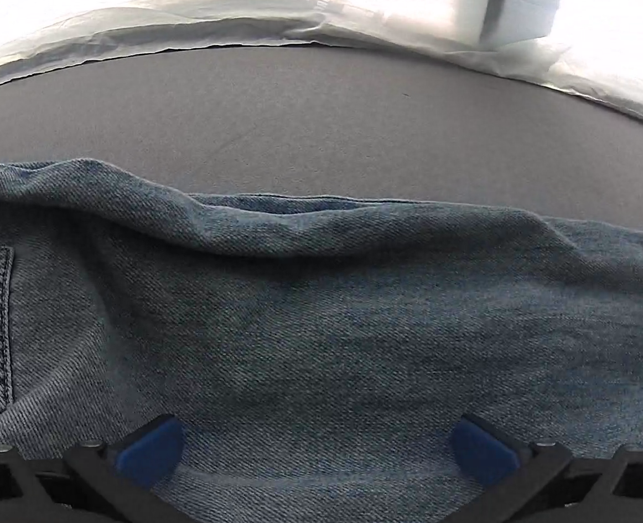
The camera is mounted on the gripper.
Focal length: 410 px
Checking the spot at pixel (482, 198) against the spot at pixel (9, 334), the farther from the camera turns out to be the spot at pixel (482, 198).
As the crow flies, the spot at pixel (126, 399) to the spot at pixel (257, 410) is 4.8 cm.
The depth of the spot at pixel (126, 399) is 13.0 cm.
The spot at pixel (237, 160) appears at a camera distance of 23.9 cm.
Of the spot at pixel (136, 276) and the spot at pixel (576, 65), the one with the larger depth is the spot at pixel (576, 65).
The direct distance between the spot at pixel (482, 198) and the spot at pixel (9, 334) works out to 24.1 cm.
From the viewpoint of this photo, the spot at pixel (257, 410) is 13.8 cm away.
